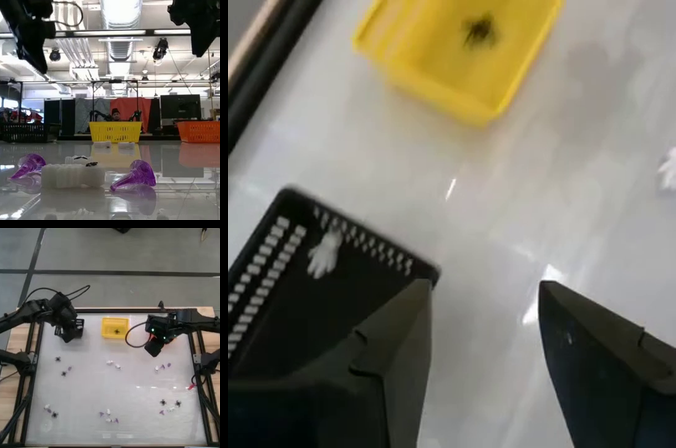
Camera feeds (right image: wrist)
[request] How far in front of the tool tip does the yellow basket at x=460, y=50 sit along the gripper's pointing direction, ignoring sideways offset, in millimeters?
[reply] 260 mm
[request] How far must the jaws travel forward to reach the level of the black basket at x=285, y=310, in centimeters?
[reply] 15.1 cm
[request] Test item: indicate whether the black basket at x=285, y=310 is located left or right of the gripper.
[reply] left
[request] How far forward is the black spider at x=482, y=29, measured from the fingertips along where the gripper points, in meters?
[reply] 0.268 m
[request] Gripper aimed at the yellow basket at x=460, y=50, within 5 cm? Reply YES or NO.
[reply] NO
